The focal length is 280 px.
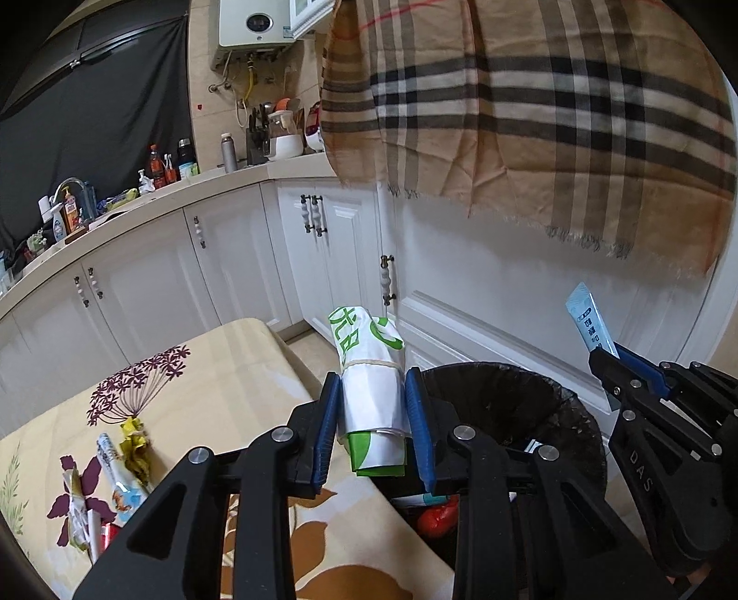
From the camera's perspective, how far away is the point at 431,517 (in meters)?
0.257

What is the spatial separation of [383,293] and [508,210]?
36.6cm

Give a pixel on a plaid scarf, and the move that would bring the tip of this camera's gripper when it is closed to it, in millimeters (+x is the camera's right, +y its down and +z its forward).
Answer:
(553, 115), offset (185, -234, 62)

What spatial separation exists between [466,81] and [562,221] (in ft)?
0.644

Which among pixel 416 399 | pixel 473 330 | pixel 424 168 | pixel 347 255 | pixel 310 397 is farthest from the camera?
pixel 347 255

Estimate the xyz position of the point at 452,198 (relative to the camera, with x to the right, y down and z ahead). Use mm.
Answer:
(103, -144, 337)

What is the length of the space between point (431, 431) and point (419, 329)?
54.8 centimetres

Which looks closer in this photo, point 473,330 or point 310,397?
point 310,397

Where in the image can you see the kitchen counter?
[139,202]

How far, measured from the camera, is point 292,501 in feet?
0.466

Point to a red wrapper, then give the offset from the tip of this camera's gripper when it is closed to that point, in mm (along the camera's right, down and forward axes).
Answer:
(435, 517), offset (72, 203, 125)

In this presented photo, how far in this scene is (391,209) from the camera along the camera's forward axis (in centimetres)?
52.9

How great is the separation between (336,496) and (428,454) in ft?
0.361

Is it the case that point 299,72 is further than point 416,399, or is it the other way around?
point 299,72

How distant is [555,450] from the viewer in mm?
66

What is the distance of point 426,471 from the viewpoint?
0.069m

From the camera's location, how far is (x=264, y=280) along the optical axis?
107.4 cm

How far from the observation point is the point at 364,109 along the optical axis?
15.74 inches

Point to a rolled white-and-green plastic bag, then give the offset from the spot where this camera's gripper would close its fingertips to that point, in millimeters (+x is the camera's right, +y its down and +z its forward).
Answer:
(369, 369), offset (-1, -10, -14)

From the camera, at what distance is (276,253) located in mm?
1055

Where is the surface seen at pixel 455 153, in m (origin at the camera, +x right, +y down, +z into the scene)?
(0.102, -0.195, 0.302)
